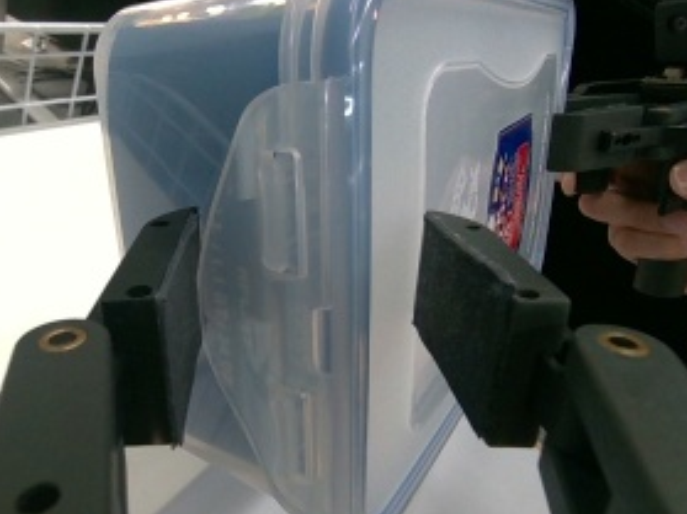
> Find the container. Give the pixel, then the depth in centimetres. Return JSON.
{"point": [333, 156], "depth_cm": 10}
